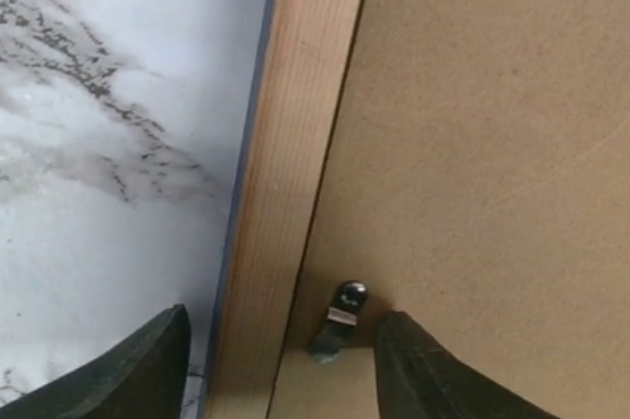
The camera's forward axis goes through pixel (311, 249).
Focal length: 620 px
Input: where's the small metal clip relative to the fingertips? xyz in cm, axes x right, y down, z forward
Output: (1.5, -0.6, 0.0)
